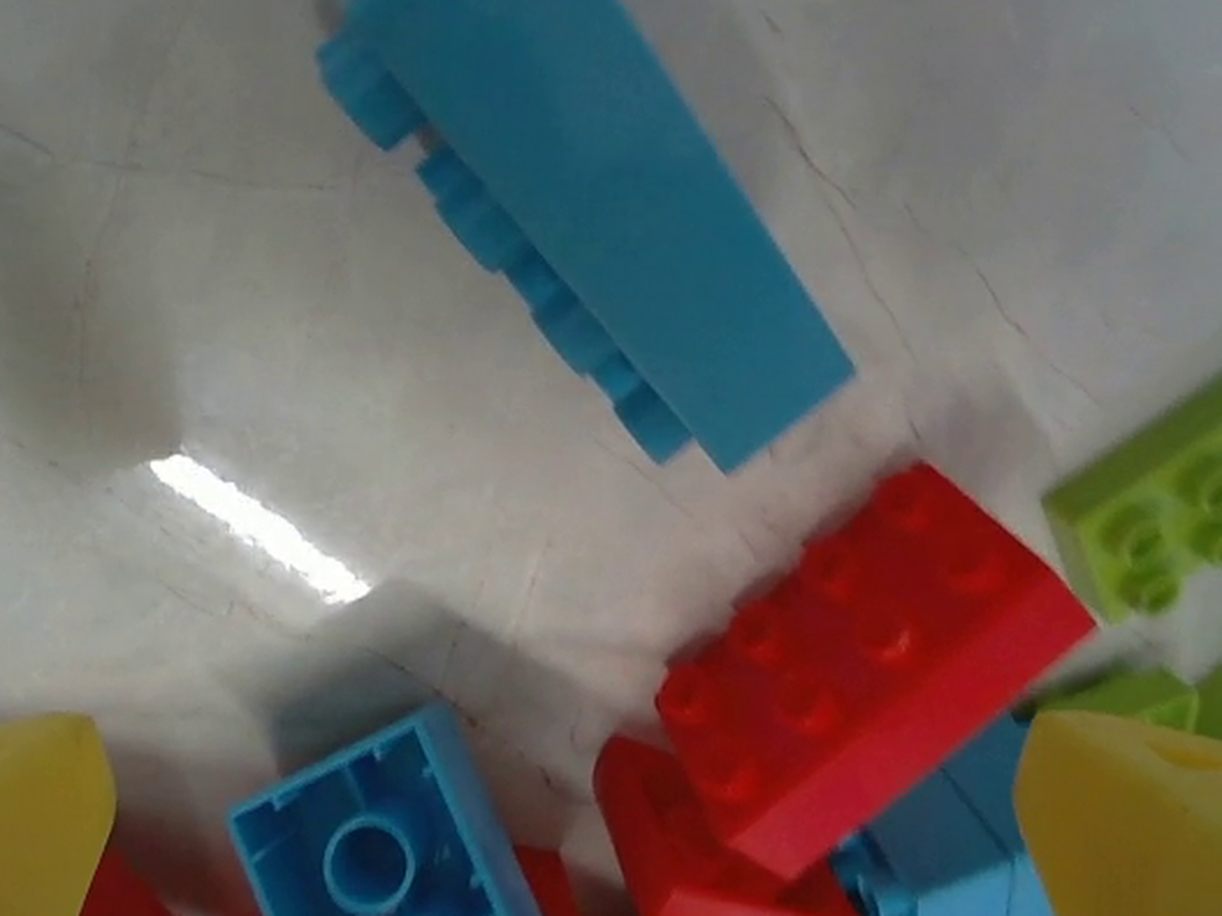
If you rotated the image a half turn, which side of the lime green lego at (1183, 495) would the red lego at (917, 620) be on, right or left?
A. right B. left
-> A
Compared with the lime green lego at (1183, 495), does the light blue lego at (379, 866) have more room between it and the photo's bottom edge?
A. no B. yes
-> A
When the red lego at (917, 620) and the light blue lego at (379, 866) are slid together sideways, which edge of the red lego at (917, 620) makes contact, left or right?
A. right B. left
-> B
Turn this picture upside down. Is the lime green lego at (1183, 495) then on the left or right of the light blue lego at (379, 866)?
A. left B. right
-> A
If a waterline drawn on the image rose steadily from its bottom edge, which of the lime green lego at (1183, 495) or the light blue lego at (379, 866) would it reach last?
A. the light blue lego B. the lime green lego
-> B
